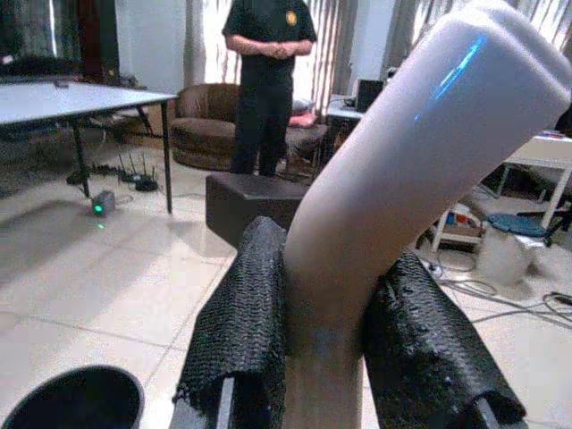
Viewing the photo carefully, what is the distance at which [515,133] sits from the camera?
6.3 cm

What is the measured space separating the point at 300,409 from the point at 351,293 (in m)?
0.039

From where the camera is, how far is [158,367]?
1.023 meters

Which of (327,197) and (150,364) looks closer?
(327,197)

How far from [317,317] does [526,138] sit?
0.170 feet

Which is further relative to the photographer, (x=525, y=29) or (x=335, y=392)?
(x=335, y=392)

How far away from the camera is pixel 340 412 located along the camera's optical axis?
0.088 meters

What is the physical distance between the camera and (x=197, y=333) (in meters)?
0.062

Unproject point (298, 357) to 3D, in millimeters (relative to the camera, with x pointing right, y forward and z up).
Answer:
(3, 79, -32)

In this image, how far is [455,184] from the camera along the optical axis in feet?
0.209

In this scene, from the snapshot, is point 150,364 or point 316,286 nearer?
point 316,286

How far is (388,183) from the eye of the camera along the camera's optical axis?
6.3 cm

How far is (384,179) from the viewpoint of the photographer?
0.063m

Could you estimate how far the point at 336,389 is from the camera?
8.2 centimetres

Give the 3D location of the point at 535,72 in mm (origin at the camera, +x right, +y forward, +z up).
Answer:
(42, 61, 23)

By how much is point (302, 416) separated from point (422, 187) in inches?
2.54
